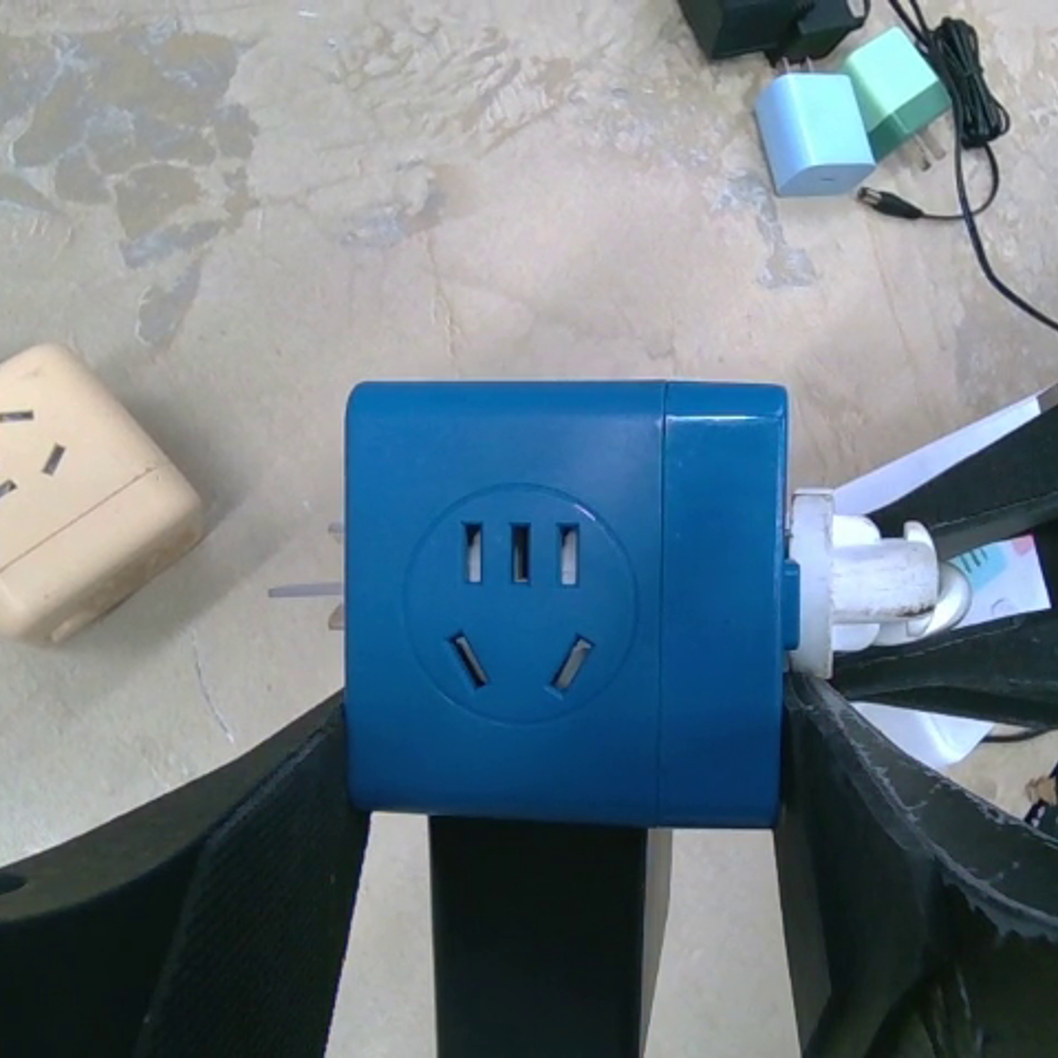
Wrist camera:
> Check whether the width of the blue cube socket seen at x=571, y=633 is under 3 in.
Yes.
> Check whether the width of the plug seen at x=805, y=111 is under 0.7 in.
No.
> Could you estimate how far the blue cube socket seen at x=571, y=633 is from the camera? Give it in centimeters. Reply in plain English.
Looking through the camera, the blue cube socket seen at x=571, y=633 is about 12.0 cm away.
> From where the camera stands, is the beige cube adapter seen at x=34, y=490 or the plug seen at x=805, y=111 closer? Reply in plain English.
When the beige cube adapter seen at x=34, y=490 and the plug seen at x=805, y=111 are compared by distance to the camera, the closer is the beige cube adapter.
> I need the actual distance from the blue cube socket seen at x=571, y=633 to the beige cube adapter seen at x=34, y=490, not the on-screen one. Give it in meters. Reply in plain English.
The actual distance between the blue cube socket seen at x=571, y=633 and the beige cube adapter seen at x=34, y=490 is close to 0.178 m.
